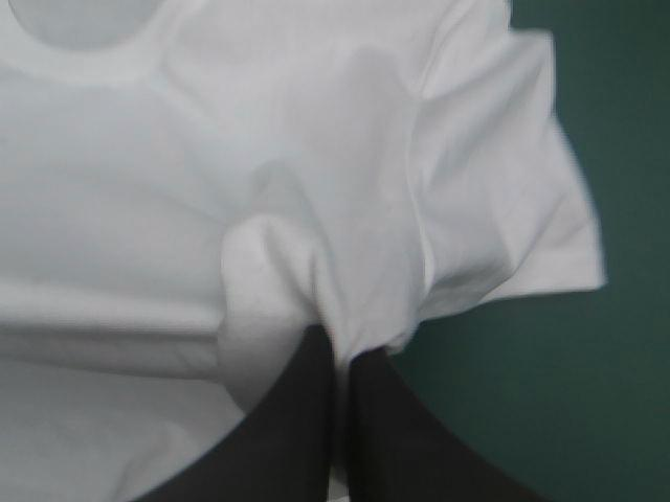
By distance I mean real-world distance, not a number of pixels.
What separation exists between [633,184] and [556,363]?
0.111m

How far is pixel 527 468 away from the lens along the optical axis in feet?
0.967

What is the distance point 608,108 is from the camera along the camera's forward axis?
300 mm

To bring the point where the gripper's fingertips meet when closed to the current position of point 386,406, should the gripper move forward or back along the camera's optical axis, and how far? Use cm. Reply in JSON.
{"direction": "back", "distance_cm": 3.9}

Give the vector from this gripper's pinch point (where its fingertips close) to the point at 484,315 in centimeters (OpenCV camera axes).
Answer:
(8.6, 2.0, 18.0)

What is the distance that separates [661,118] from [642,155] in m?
0.023

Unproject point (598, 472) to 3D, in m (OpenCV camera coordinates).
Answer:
(0.147, 0.137, 0.291)

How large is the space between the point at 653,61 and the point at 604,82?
29 millimetres

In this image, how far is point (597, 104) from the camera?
30.1 cm

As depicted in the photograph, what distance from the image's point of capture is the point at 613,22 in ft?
0.988

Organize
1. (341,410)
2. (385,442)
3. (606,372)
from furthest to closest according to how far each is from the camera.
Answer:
(606,372), (341,410), (385,442)

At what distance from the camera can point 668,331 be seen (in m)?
0.291

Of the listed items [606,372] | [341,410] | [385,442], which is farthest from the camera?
[606,372]

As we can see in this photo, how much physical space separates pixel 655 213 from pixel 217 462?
30.3 cm

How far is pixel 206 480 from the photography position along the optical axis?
6.3cm

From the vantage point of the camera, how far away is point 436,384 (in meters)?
0.303

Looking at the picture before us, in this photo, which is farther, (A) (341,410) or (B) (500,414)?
(B) (500,414)

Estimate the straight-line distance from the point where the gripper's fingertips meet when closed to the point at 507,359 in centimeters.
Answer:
20.7

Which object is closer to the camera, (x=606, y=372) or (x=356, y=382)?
(x=356, y=382)

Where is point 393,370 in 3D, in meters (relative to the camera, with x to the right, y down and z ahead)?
(0.011, 0.027, 0.097)

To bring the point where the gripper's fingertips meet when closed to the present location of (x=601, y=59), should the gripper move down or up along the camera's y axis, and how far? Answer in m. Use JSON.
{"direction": "up", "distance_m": 0.129}

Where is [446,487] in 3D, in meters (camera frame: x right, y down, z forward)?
(0.013, 0.031, 0.062)

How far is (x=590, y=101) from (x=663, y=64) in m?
0.045

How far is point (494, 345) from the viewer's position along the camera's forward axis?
30.1cm

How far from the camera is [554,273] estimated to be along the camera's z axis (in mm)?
296
